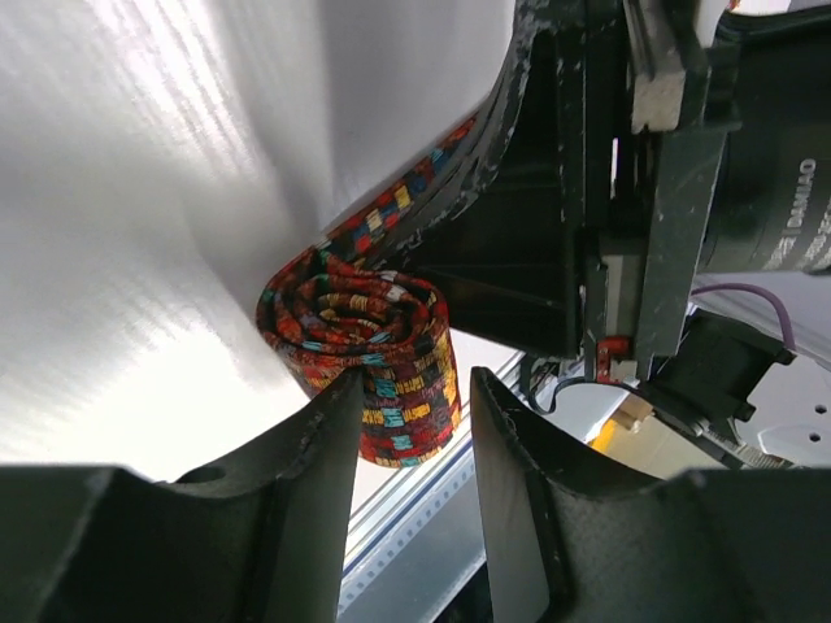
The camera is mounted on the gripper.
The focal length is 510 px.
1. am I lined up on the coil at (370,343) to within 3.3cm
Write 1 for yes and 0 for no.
1
